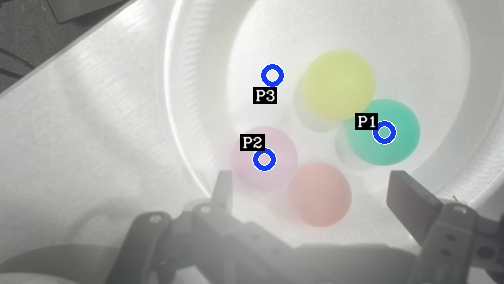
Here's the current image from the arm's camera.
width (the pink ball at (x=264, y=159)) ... 0.038 m.
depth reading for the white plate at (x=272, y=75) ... 0.181 m.
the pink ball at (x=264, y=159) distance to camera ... 0.155 m.
